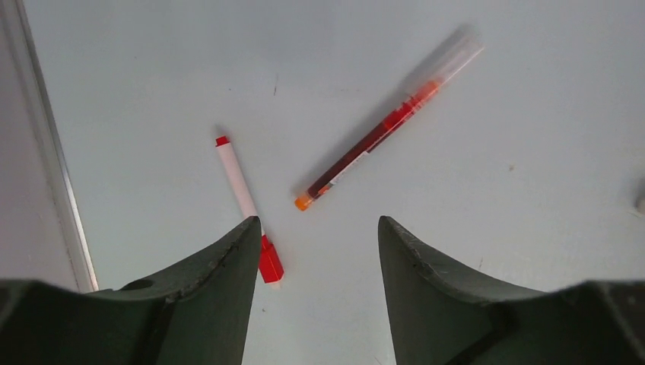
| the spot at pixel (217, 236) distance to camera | 0.240 m |
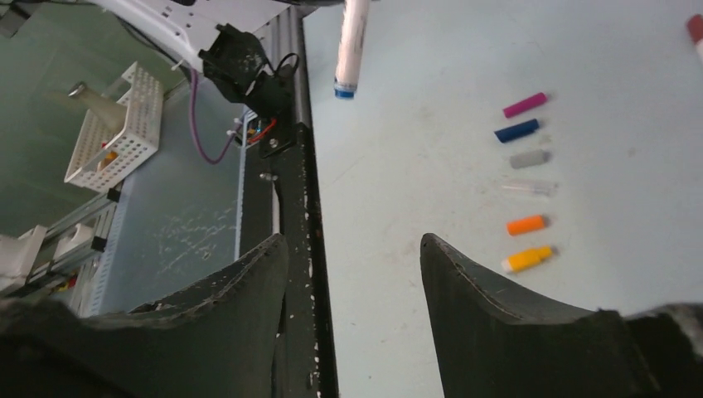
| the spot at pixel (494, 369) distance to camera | 0.070 m |
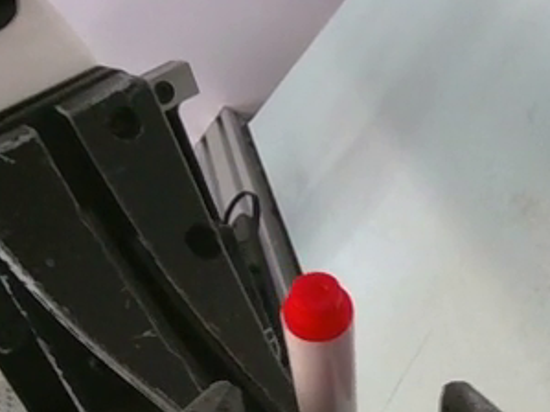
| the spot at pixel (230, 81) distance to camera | 0.904 m |
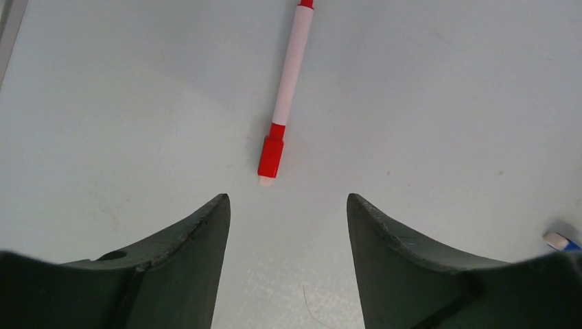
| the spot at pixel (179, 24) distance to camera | 0.166 m |
